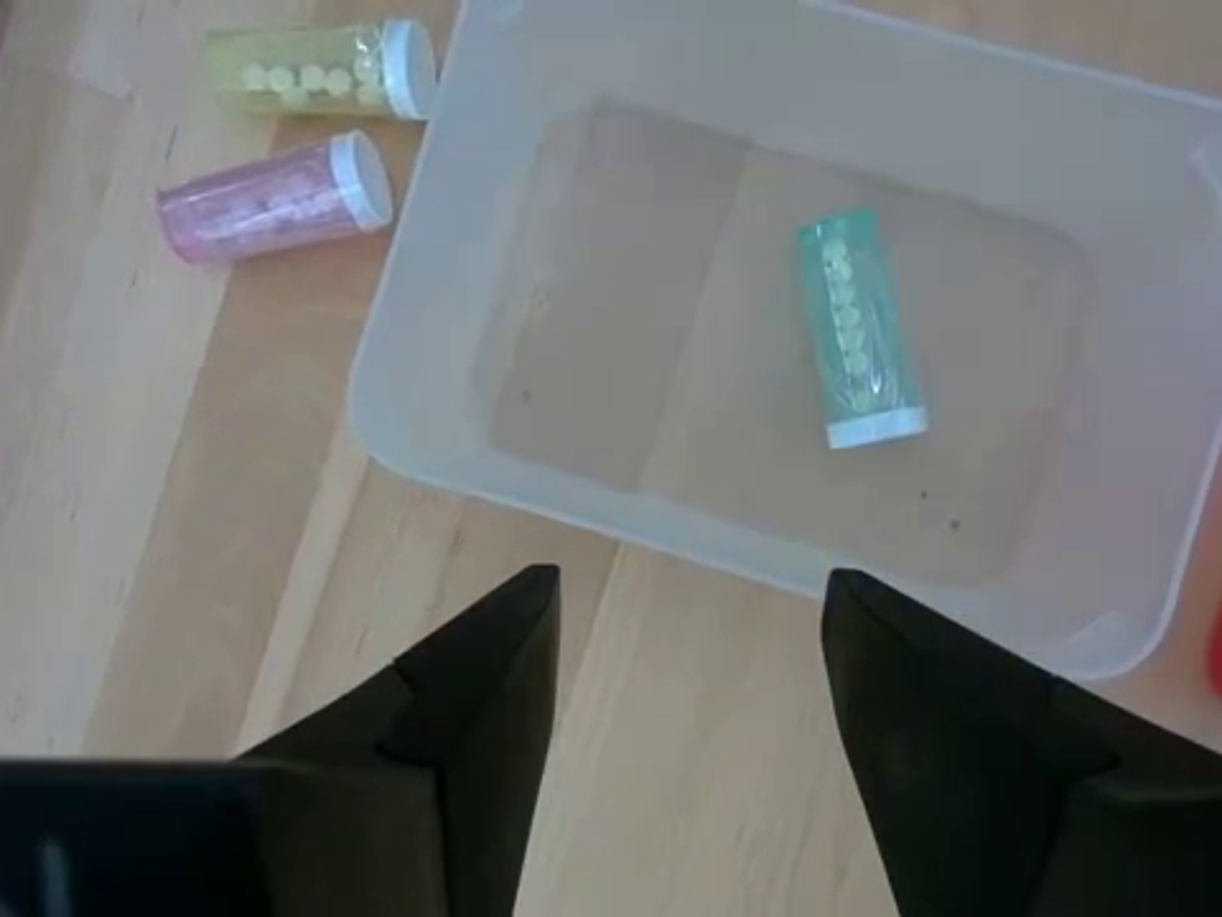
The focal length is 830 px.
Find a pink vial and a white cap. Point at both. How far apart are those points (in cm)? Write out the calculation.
Pink vial: at (311, 194), depth ≈ 23.4 cm
White cap: at (355, 161), depth ≈ 23.2 cm
Offset in the image plane ≈ 1.6 cm
Depth offset = 23.4 - 23.2 = 0.2 cm
Distance = sqrt(offset in the image plane^2 + depth offset^2) = sqrt(1.6^2 + 0.2^2) = 1.6 cm
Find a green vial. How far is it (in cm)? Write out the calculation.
Pixel: (864, 365)
Edges: (839, 216), (880, 441)
Size in the image = sqrt((880 - 839)^2 + (441 - 216)^2) = 229 px
Physical size ≈ 6.5 cm
Depth = focal length * physical size / size in the image = 830 * 6.5 / 229 = 23.6 cm
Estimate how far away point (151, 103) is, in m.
0.256
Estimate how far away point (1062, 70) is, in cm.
17.9
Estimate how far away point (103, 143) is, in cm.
25.7
